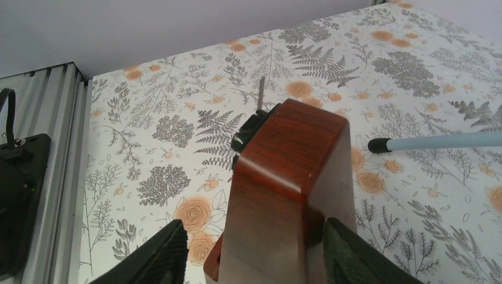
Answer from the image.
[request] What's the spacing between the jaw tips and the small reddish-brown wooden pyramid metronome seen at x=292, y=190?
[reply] About 3.0 centimeters.
